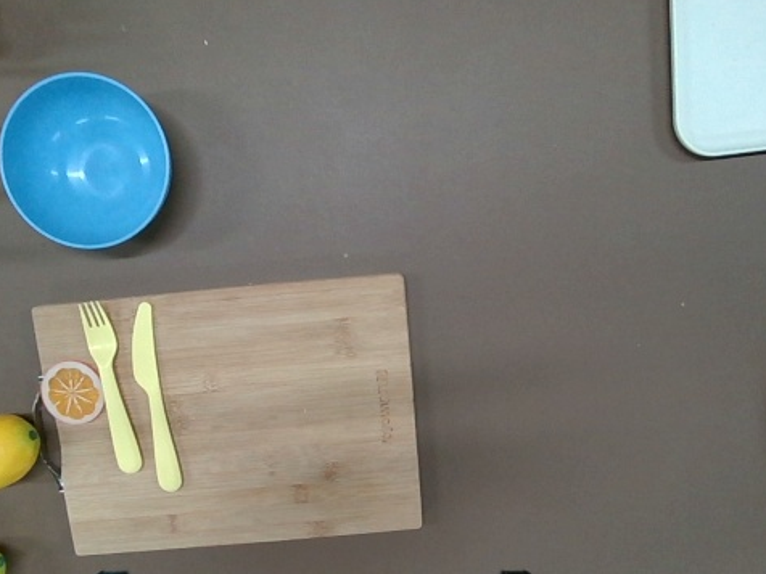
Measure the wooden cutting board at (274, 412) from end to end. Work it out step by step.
Physical size ≈ 32.5 cm
Endpoints: (58, 430), (412, 401)
Apparent size = √((412 - 58)² + (430 - 401)²) = 355 px
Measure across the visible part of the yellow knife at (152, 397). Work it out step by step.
Physical size ≈ 17.0 cm
Endpoints: (136, 309), (170, 490)
Apparent size = √((170 - 136)² + (490 - 309)²) = 184 px
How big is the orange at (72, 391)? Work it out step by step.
Physical size ≈ 5.6 cm
Endpoints: (72, 362), (72, 423)
Apparent size = 423 - 362 = 61 px
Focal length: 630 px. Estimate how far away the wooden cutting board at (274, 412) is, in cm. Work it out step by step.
Distance = focal length × physical size / apparent size = 630 × 32.5 / 355 = 57.7 cm
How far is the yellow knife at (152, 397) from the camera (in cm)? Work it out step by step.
Distance = focal length × physical size / apparent size = 630 × 17.0 / 184 = 58.2 cm
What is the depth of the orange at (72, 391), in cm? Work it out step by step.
Distance = focal length × physical size / apparent size = 630 × 5.6 / 61 = 57.8 cm
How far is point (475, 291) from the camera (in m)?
0.561
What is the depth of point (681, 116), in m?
0.533
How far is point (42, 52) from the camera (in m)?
0.527
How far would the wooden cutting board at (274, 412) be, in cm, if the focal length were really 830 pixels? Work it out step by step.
Distance = focal length × physical size / apparent size = 830 × 32.5 / 355 = 76.0 cm
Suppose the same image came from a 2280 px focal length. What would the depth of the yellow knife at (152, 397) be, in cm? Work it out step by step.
Distance = focal length × physical size / apparent size = 2280 × 17.0 / 184 = 210.7 cm
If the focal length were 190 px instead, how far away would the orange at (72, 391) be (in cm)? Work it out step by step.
Distance = focal length × physical size / apparent size = 190 × 5.6 / 61 = 17.4 cm
